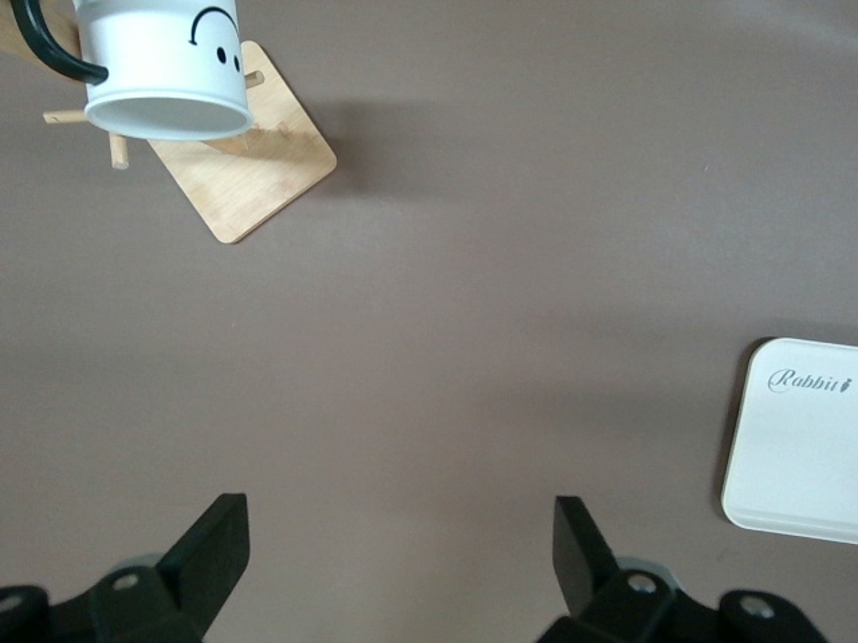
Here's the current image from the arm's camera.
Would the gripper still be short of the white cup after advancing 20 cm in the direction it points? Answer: no
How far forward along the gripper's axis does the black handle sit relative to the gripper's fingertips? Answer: about 11.0 cm
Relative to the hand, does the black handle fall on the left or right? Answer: left
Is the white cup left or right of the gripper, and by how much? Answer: 13.9 cm left
